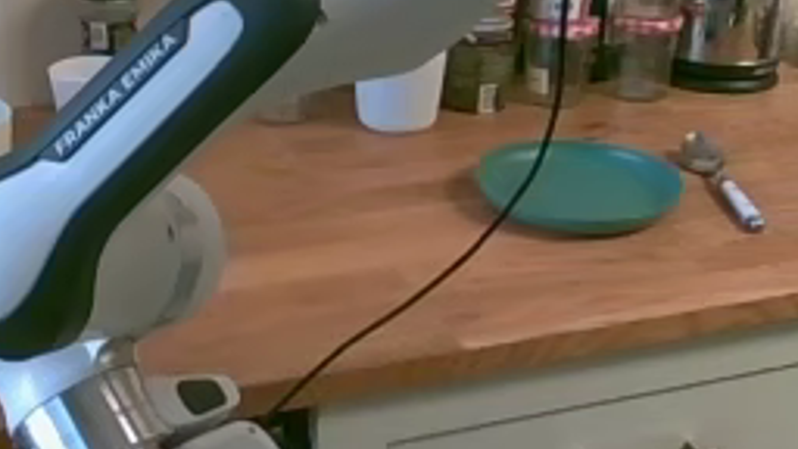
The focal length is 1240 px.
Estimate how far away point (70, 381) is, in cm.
70.4
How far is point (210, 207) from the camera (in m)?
0.719
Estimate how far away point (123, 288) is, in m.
0.640
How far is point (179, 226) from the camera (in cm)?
68.4
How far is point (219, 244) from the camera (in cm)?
71.5
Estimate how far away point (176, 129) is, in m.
0.581
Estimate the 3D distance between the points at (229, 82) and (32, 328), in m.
0.157
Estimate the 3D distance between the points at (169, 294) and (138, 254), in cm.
4.3
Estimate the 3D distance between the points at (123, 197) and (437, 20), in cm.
17.4
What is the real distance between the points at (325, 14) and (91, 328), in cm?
20.2
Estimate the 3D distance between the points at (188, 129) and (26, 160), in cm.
8.9
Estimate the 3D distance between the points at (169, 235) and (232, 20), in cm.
14.7
